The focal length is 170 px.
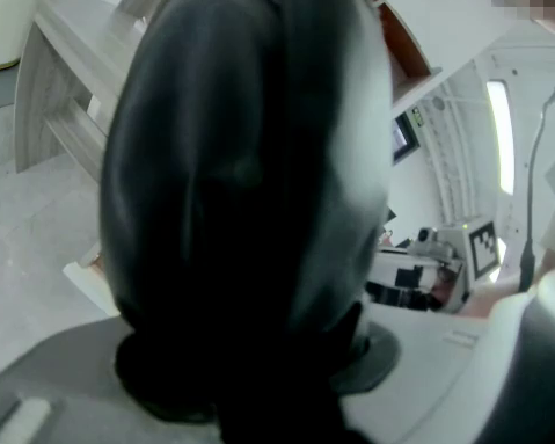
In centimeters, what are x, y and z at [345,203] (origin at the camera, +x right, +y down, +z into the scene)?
(3.3, -0.9, 8.3)

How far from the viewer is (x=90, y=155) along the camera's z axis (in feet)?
1.282

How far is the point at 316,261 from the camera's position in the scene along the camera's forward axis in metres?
0.086

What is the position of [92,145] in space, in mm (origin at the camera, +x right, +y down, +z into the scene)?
(-687, -284, 402)

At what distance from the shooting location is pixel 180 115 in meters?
0.063

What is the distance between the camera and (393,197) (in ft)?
12.852

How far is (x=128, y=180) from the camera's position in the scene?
0.204ft

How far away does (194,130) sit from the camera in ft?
0.216

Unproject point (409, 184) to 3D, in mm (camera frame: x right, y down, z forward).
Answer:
(3183, -830, 3721)

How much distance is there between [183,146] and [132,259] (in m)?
0.059

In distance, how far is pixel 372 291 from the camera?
197mm

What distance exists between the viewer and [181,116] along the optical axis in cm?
6.3

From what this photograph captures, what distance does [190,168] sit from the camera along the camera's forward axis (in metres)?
0.070
